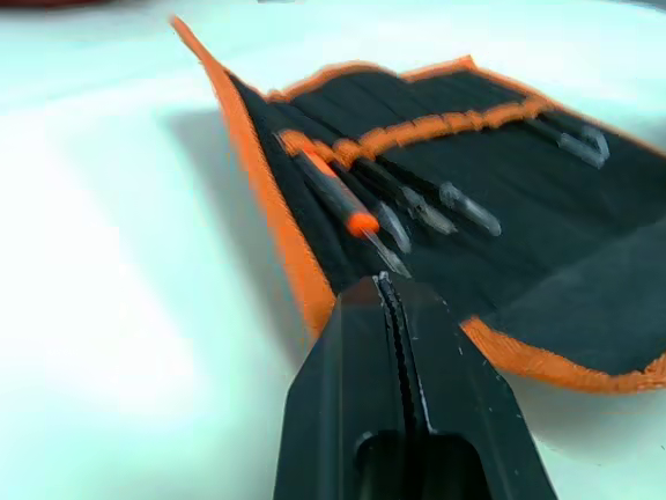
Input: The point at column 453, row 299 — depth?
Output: 13.1 cm.
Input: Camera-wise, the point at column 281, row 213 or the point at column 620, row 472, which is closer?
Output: The point at column 620, row 472.
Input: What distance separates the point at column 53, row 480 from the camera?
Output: 8.7 cm.
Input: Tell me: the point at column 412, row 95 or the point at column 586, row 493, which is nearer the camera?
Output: The point at column 586, row 493.
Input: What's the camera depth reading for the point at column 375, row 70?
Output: 24.4 cm.
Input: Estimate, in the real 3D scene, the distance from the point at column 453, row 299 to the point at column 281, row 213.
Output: 5.5 cm.
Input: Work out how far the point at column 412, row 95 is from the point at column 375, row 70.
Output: 2.9 cm.
